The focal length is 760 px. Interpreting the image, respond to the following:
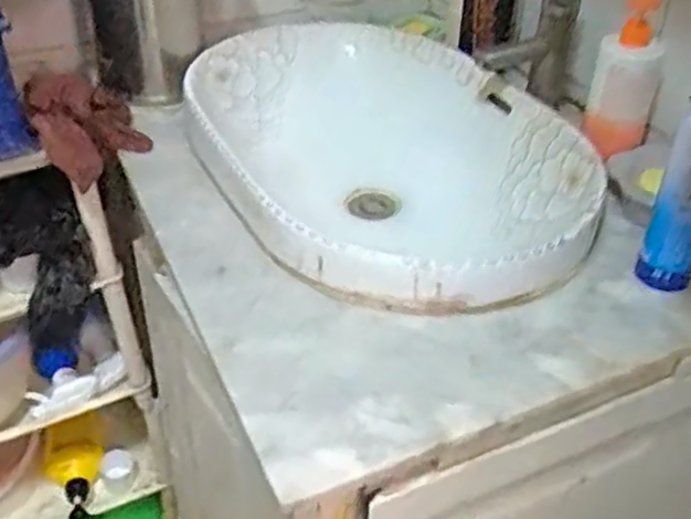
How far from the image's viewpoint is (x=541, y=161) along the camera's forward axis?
897 mm

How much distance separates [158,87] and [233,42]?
11.9 centimetres

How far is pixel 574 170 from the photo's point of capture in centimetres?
84.8

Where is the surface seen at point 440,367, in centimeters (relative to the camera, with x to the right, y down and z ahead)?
(8.1, 9.1, 65.2)

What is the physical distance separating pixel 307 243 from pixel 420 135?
16.56 inches

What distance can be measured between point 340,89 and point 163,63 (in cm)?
26.1

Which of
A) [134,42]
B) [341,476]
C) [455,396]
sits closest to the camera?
[341,476]

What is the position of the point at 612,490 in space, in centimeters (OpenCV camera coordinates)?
(27.9, 24.2, 80.9)

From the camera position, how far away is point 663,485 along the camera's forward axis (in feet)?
2.790

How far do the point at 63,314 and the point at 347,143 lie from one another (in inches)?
18.32

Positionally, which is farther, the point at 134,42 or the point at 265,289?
the point at 134,42

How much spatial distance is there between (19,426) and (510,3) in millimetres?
906

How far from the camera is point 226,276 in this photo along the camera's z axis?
740 mm

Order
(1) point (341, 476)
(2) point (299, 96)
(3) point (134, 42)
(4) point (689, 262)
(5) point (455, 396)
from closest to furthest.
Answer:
(1) point (341, 476), (5) point (455, 396), (4) point (689, 262), (3) point (134, 42), (2) point (299, 96)

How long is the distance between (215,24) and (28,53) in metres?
0.261

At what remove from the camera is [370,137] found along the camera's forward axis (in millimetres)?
1124

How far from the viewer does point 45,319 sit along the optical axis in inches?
38.55

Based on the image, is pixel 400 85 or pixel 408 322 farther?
pixel 400 85

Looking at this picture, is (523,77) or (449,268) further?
(523,77)

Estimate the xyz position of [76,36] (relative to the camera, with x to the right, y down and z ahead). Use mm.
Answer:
(-366, -303, 1027)

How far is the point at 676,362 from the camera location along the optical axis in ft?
2.293

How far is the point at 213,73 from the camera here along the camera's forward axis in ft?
3.350

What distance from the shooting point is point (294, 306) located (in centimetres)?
70.9
